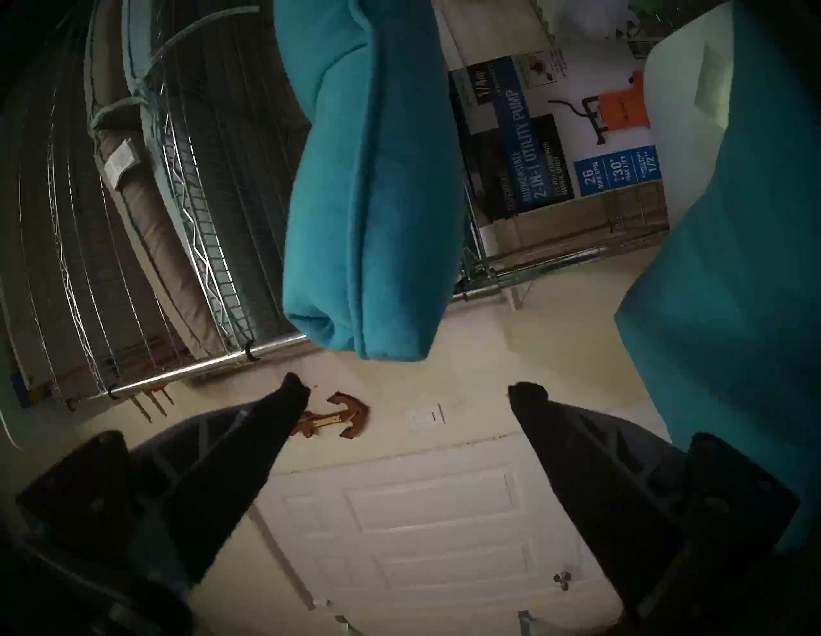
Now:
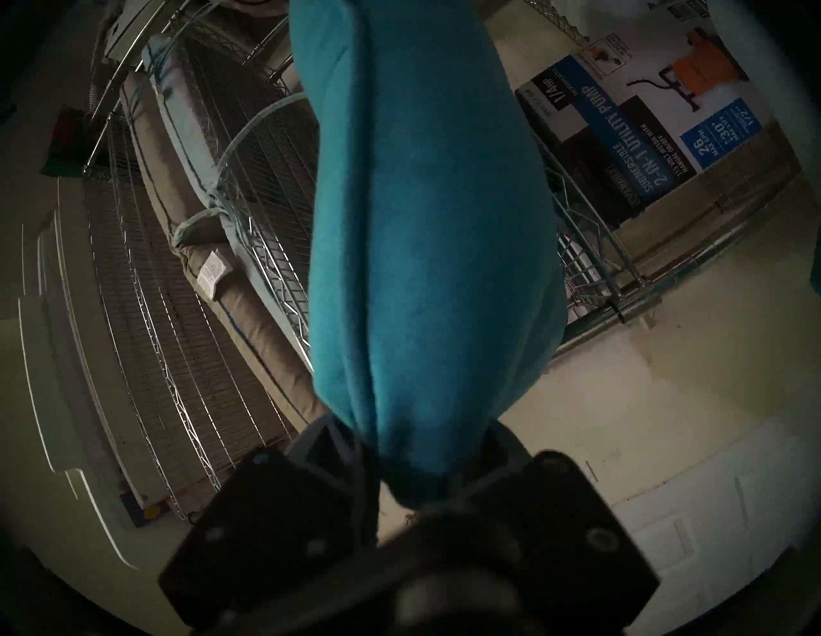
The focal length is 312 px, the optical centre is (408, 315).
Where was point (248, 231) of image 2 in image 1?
[163, 128]
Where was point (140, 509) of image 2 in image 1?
[26, 390]
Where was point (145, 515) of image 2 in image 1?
[30, 397]
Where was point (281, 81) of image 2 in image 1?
out of view
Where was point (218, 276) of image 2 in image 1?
[124, 167]
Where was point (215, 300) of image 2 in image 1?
[117, 190]
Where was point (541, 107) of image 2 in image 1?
[465, 96]
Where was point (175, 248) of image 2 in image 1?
[92, 129]
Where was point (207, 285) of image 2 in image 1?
[113, 173]
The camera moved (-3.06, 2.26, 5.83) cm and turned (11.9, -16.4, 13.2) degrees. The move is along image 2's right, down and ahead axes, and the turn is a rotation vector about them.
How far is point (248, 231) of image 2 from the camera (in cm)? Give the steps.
In image 1: (163, 128)
Lens distortion: too large to triangulate
Estimated depth ≈ 46.3 cm
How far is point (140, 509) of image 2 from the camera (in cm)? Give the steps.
In image 1: (26, 390)
Lens distortion: too large to triangulate
Estimated depth ≈ 60.0 cm
